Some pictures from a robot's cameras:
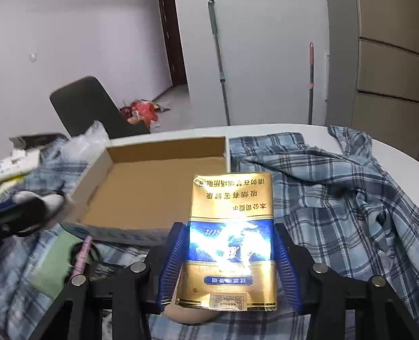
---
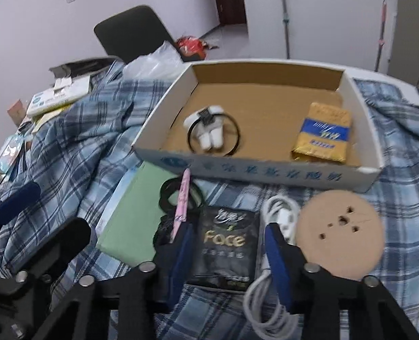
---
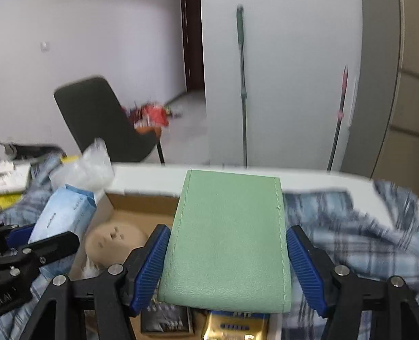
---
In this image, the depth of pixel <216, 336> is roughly 13.8cm.
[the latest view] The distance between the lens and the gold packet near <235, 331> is 14.0cm.
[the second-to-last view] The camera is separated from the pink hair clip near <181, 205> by 16.8cm.
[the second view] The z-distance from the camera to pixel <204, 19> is 285.3cm.
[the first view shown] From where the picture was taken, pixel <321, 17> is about 87.3cm away.
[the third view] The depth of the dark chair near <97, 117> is 83.1cm.
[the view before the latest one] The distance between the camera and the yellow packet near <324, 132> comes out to 19.2cm.
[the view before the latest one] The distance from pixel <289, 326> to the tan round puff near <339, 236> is 7.7cm.
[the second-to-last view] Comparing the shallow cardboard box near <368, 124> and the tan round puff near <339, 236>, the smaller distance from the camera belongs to the tan round puff.
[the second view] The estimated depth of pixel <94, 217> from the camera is 21.0cm.
